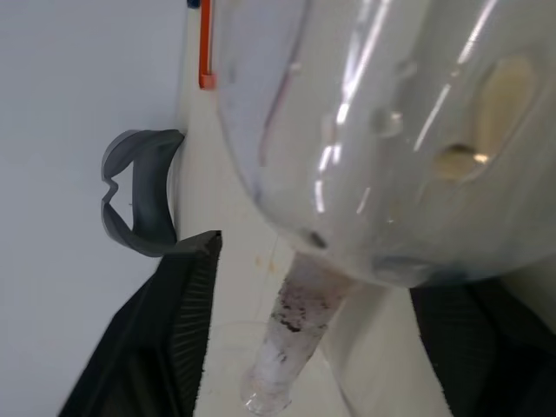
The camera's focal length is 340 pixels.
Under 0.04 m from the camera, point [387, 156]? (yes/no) No.
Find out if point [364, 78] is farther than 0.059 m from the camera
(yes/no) Yes.
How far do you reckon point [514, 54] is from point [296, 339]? 0.095 m.
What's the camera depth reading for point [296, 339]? 0.111 m.
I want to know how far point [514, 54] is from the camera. 0.070 m.
